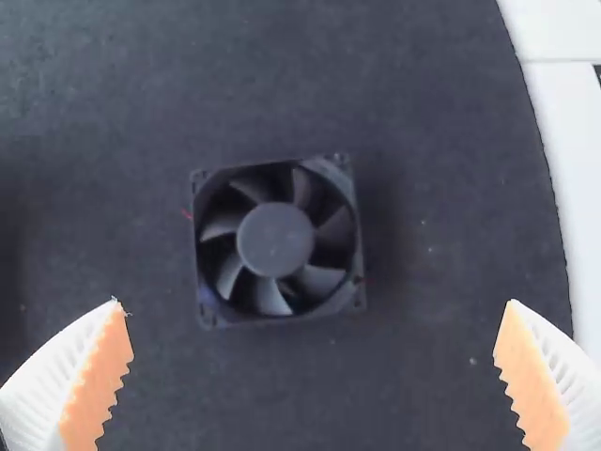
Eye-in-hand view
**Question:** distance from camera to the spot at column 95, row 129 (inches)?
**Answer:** 13.0

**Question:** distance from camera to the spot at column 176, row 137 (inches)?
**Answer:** 13.0

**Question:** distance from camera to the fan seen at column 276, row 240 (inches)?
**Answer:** 11.4

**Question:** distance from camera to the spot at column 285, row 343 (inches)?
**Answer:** 12.3

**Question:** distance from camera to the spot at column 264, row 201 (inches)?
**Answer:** 11.7

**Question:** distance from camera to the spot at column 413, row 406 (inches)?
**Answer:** 12.1

